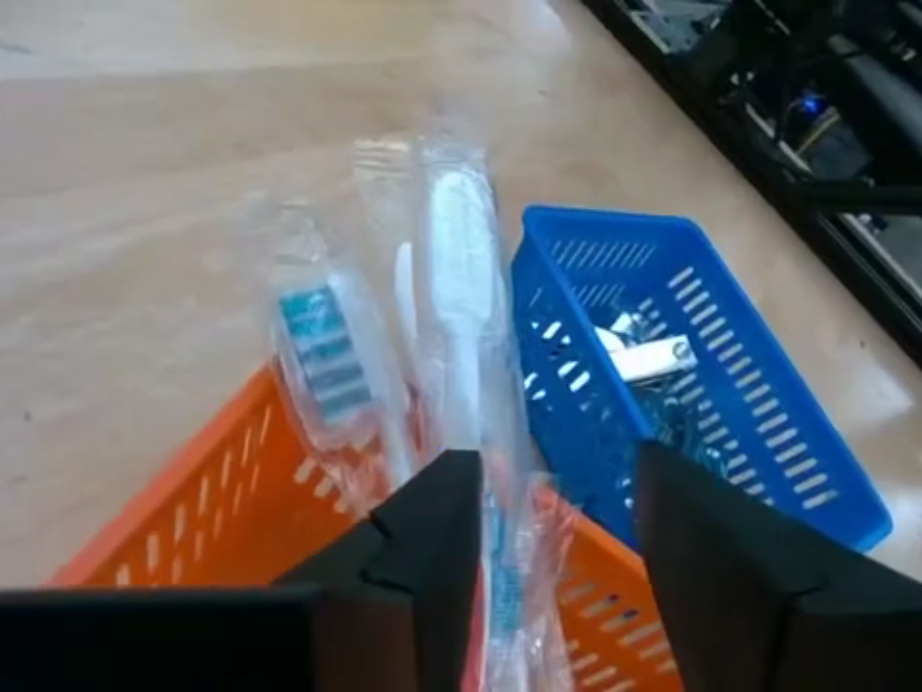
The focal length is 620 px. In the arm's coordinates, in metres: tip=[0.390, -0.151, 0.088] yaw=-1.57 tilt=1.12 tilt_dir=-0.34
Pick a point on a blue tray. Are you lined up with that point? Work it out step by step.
Blue tray: at (606, 262)
Going straight down, the gripper lands at: (332, 600)
Error right in the picture ~ 0.082 m
Error up in the picture ~ 0.148 m
Picture right, in the arm's axes = (cos(yaw), sin(yaw)) = (cos(-1.57), sin(-1.57)) = (0.001, -1.000)
Picture up, in the arm's axes = (-sin(yaw), cos(yaw)) = (1.000, 0.001)
Move = error right * picture right + error up * picture up = 0.082 * (0.001, -1.000) + 0.148 * (1.000, 0.001) = (0.148, -0.082) m
Goal = tip + move = (0.390, -0.151) + (0.148, -0.082) = (0.538, -0.233) m
Length of the move = sqrt(0.148**2 + (-0.082)**2) = 0.169 m
Lined up (within 0.02 m)? 0.169 >= 0.02, so no
